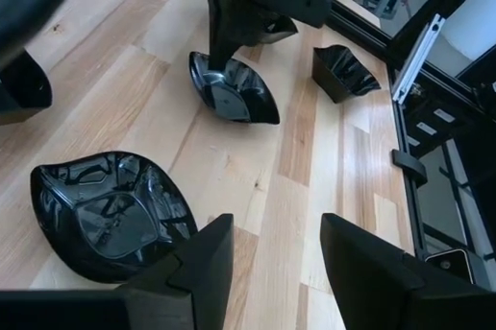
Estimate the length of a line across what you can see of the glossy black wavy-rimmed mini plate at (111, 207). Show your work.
True size ≈ 8.0 cm
Edges: (50, 243), (164, 172)
Size in pixels = √((164 - 50)² + (243 - 172)²) = 134 px
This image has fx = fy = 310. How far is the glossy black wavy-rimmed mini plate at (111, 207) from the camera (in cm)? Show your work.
Depth = focal length × true size / size in pixels = 310 × 8.0 / 134 = 18.5 cm
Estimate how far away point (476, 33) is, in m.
3.132
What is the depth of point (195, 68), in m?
0.301
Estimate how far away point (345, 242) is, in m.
0.085
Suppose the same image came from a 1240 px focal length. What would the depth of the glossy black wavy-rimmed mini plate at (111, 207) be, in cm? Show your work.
Depth = focal length × true size / size in pixels = 1240 × 8.0 / 134 = 74.0 cm
